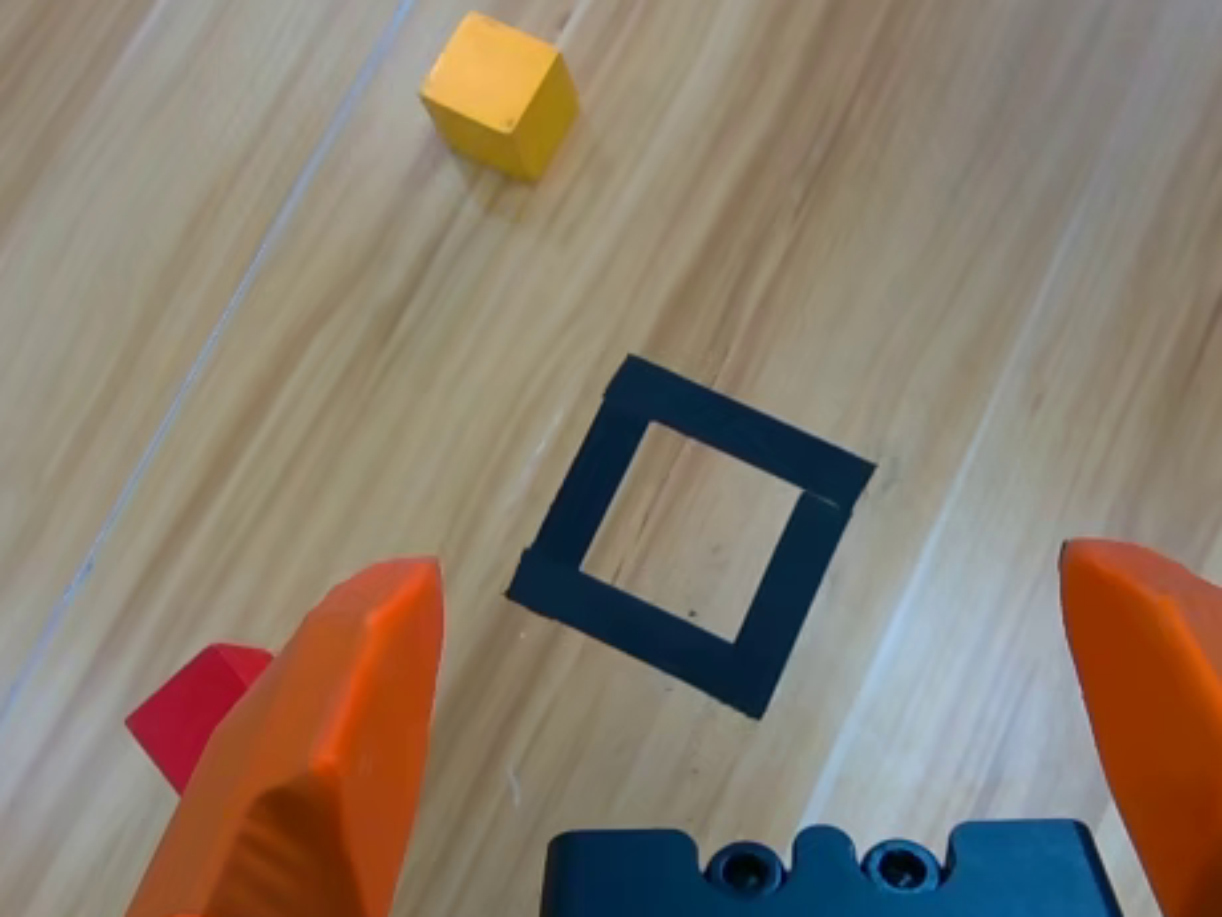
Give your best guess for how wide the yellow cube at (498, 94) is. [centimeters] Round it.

Roughly 5 centimeters.

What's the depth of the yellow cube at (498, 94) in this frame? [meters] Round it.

Roughly 0.38 meters.

